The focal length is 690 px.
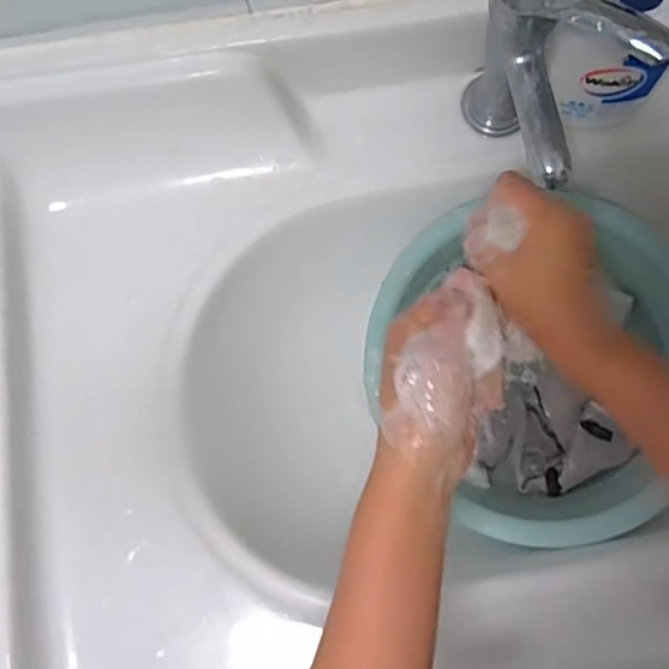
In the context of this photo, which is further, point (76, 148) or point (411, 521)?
point (76, 148)

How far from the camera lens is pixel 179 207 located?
0.540m

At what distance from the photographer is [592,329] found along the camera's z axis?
0.361 meters

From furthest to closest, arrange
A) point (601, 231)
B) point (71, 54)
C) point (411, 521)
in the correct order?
point (601, 231)
point (71, 54)
point (411, 521)

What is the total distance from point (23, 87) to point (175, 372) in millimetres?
232

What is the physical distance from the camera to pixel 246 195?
0.547m

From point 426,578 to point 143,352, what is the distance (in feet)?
0.948

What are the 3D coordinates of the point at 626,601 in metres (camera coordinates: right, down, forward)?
(0.202, 0.183, 0.481)

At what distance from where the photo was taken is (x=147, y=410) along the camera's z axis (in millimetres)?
535

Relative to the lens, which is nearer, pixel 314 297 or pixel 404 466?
pixel 404 466

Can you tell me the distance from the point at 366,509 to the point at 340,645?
0.060 metres

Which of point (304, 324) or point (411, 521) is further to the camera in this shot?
point (304, 324)

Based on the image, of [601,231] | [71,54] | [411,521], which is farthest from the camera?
[601,231]

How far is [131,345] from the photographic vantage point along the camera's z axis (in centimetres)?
53.8

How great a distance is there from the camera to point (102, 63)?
50.5 centimetres

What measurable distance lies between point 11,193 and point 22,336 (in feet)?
0.347

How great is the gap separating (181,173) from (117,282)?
96 millimetres

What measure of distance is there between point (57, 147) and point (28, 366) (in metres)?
0.161

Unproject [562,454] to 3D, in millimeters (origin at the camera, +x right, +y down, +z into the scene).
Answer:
(192, 100, 577)

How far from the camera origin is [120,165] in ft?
1.747

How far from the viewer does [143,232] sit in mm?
539

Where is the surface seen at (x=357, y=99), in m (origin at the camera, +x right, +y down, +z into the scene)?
(0.019, -0.193, 0.548)

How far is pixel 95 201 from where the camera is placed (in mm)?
535
